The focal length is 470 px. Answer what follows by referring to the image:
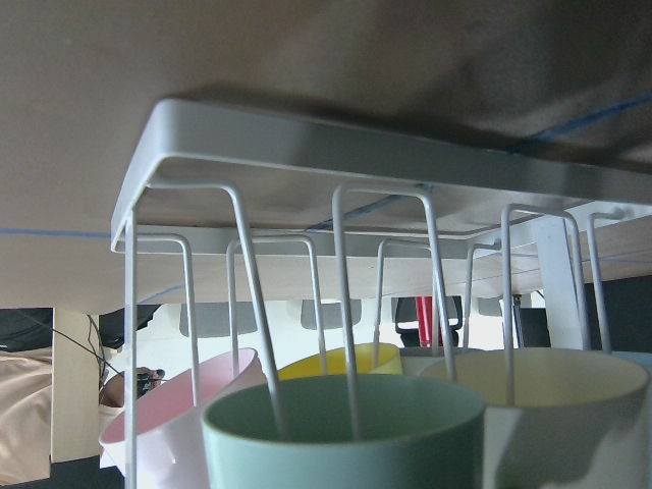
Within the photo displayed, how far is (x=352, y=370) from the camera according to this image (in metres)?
0.15

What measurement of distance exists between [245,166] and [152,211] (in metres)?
0.07

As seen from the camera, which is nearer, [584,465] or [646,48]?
[646,48]

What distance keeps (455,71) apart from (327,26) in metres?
0.04

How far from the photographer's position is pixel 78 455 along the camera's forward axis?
1.08 meters

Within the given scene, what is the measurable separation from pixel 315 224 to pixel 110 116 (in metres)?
0.15

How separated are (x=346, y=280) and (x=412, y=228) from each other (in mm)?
140

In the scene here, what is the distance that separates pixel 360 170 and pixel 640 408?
110 mm

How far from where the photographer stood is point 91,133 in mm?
130

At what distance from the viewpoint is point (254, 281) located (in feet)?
0.47

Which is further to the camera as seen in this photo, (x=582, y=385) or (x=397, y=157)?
(x=582, y=385)

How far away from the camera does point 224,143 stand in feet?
0.39

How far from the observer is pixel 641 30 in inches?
4.00

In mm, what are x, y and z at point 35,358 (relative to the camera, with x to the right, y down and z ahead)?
(-860, 327, 1395)

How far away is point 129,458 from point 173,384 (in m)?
0.12

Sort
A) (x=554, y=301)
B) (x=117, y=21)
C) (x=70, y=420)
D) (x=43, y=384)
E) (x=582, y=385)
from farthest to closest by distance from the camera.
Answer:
(x=43, y=384) > (x=70, y=420) > (x=554, y=301) > (x=582, y=385) > (x=117, y=21)

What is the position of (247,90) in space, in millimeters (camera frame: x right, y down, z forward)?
(-19, -38, 114)

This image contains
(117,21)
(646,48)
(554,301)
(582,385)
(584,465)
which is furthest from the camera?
(554,301)

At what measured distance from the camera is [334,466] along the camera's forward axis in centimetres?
9.6

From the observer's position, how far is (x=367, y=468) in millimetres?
96

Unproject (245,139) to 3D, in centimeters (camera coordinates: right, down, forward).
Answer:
(-2.1, -2.7, 12.0)

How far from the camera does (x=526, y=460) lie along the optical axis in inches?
5.36
